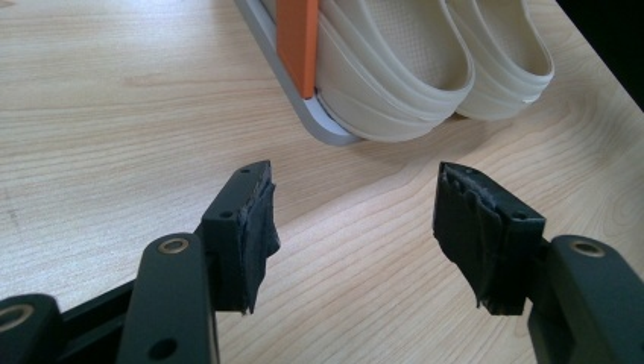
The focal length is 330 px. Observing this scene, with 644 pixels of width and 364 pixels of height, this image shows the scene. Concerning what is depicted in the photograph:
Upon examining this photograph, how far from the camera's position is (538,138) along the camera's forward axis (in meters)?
0.323

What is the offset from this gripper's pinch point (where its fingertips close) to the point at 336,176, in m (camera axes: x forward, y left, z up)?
(0.089, 0.001, 0.005)

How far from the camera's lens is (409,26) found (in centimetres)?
21.8

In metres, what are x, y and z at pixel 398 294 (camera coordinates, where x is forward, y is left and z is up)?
(0.185, -0.043, -0.064)

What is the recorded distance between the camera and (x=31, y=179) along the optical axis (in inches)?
5.30

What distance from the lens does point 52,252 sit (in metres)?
0.128

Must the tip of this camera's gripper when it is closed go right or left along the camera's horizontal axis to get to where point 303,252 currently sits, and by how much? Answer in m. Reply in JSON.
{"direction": "left", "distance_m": 0.020}

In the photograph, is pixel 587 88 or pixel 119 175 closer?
pixel 119 175

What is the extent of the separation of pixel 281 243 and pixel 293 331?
4.2 centimetres

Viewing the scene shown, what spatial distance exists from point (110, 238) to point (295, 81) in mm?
128

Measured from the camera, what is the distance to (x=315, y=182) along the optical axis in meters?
0.192

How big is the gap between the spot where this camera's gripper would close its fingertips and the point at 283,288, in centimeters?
7.5

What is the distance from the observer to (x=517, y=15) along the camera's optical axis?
0.260 metres

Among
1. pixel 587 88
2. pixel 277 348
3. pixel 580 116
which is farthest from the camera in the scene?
pixel 587 88

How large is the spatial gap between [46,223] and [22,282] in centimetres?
2.3

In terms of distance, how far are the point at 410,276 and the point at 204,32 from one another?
195 mm

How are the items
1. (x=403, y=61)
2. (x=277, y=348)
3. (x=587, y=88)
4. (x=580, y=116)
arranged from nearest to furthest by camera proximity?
(x=277, y=348), (x=403, y=61), (x=580, y=116), (x=587, y=88)

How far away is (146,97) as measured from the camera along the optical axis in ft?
0.559

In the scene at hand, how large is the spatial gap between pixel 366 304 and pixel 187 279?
0.439 feet

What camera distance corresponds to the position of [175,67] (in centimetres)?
18.5

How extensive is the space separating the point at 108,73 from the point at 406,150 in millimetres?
186

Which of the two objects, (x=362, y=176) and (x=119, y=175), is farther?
(x=362, y=176)

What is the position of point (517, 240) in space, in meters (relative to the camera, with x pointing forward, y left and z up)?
(0.070, -0.041, -0.012)

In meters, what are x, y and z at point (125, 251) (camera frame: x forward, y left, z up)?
(0.138, 0.083, -0.029)

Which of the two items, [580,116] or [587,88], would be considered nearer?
[580,116]

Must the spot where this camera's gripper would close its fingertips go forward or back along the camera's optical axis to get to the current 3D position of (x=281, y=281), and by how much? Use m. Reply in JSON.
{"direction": "forward", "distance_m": 0.049}

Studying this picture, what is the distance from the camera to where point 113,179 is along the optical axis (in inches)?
5.81
